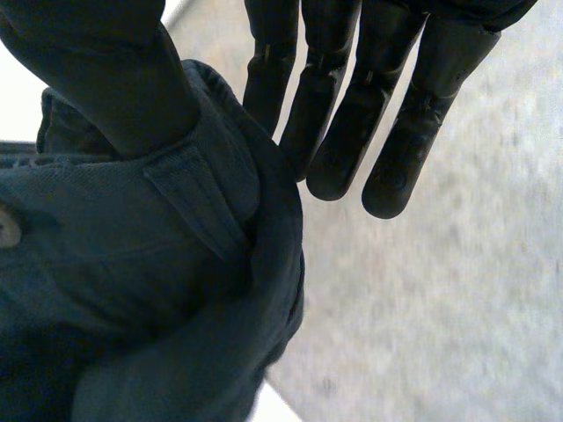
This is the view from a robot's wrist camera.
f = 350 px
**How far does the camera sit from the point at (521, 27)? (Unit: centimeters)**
56.8cm

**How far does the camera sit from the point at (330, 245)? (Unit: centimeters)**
61.2cm

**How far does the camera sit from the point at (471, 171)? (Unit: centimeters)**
55.7cm

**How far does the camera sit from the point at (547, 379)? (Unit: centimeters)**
47.9cm

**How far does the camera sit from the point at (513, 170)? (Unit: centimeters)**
53.7cm

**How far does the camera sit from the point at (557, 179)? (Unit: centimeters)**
51.6cm

